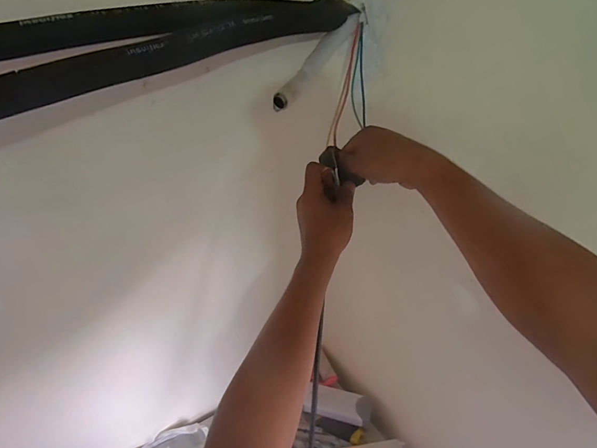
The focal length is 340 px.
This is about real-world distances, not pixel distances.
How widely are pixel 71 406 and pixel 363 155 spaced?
811mm

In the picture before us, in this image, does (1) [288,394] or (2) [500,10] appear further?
(2) [500,10]

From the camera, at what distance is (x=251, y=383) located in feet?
1.17

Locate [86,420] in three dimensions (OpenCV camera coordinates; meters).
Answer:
(-0.482, 0.448, 0.740)

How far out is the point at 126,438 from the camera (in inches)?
30.81

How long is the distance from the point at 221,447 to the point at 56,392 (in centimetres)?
61.5

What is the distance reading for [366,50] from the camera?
1.970 feet

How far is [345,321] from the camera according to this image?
0.92 m

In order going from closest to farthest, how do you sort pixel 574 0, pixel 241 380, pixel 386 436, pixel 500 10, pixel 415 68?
1. pixel 241 380
2. pixel 574 0
3. pixel 500 10
4. pixel 415 68
5. pixel 386 436

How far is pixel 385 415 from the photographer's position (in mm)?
831

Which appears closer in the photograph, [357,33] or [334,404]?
[357,33]

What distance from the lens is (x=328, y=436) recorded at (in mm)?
796

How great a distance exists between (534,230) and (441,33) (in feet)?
1.16

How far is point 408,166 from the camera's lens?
40.1cm

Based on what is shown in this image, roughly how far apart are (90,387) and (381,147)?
0.81 m

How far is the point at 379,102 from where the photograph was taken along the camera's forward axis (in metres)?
0.61

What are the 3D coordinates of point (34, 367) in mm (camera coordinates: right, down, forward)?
(-565, 308, 701)

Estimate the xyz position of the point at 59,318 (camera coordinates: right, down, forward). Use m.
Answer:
(-0.554, 0.222, 0.767)

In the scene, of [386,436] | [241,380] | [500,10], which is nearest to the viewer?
[241,380]

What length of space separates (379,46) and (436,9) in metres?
0.09

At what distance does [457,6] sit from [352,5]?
0.17 meters

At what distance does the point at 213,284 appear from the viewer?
71.5 centimetres
